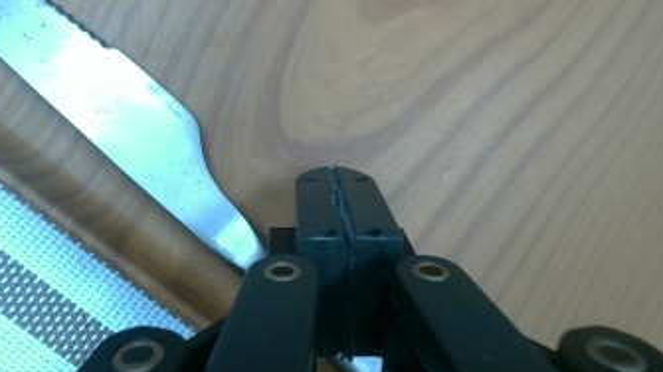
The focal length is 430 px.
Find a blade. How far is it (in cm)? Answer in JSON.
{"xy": [97, 88], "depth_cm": 10.1}
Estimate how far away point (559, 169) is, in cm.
12.3
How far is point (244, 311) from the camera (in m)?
0.064
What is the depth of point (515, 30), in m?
0.123
